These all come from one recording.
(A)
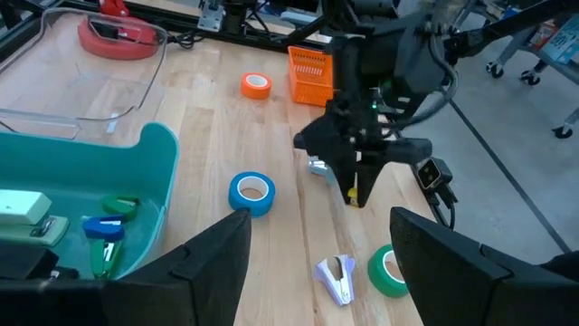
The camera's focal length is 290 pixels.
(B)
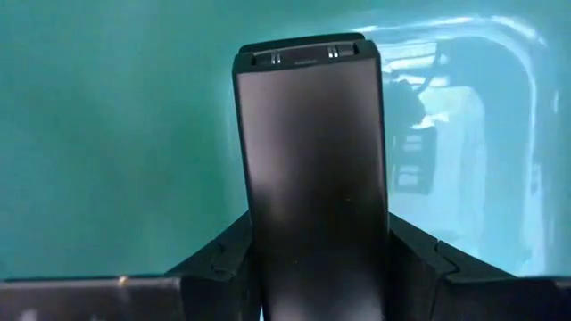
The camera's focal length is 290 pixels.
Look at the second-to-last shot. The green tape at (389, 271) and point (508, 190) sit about 210.5 centimeters from each other.
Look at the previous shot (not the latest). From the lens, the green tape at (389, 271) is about 35.5 centimeters away.
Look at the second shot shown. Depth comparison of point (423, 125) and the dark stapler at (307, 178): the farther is point (423, 125).
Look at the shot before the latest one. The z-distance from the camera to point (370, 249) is 40.0 centimeters.
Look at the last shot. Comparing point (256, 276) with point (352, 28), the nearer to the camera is point (256, 276).
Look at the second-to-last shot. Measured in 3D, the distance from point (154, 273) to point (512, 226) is 217.6 centimeters.
